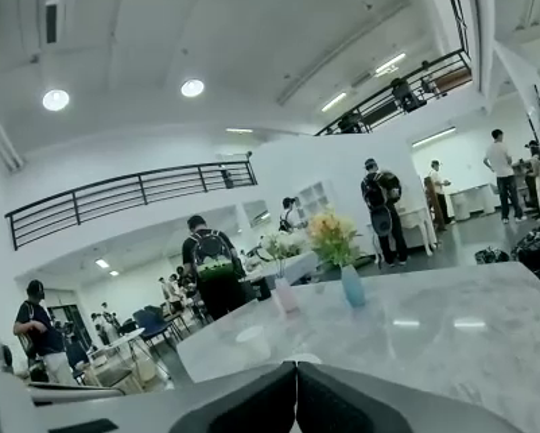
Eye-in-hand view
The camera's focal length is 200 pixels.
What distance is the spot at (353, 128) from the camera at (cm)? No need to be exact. 532 cm
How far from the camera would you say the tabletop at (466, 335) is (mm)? 208 mm
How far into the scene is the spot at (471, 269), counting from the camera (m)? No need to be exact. 0.40 m
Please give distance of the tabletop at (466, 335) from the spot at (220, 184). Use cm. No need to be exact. 560 cm
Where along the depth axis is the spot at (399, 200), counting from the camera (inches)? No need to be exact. 126 in
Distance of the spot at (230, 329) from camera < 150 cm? Yes
